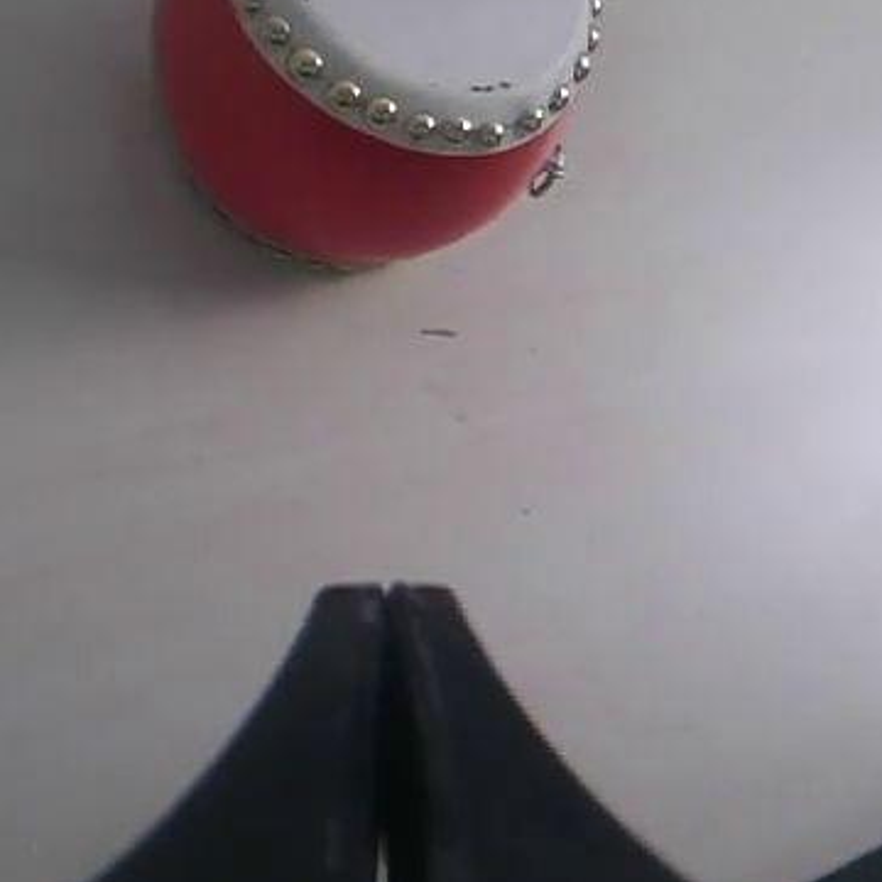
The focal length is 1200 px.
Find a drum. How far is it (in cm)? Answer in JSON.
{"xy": [380, 3], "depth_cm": 33.8}
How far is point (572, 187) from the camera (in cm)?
47.9
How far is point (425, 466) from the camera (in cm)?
41.5
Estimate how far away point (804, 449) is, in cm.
47.7
